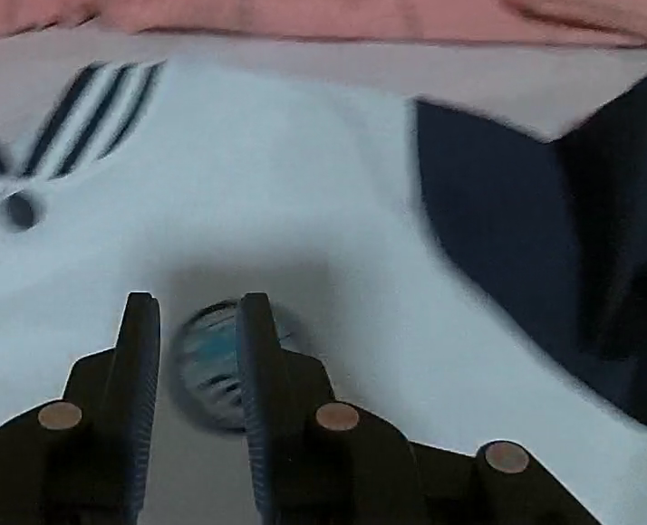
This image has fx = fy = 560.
Q1. Compare the depth of pixel [458, 132] and pixel [574, 47]; which is closer to the camera?
A: pixel [574, 47]
B: pixel [458, 132]
A1. B

Q2. How far does the camera sit from pixel [394, 252]?
A: 382 mm
B: 248 mm
A2. B

Q3. Is pixel [171, 297] at less than 100 mm from the camera?
A: No
B: Yes
A3. A

Q4. How far is pixel [430, 312] from where the picture was taken?
A: 235 mm
B: 119 mm
C: 60 mm
D: 465 mm
A4. A

Q5. Quick sanity check: pixel [268, 10] more than 800 mm out from the camera?
A: Yes
B: No
A5. B

Q6. Length of the straight line joining pixel [574, 47] and pixel [394, 252]?
A: 516 mm
B: 259 mm
A6. B

Q7. In three-dimensional space, how far apart are pixel [255, 54] and pixel [430, 312]?
A: 306 mm
B: 204 mm
C: 686 mm
D: 458 mm
A7. B

Q8. distance from camera to pixel [255, 54]?
A: 192 mm
B: 337 mm
A8. B

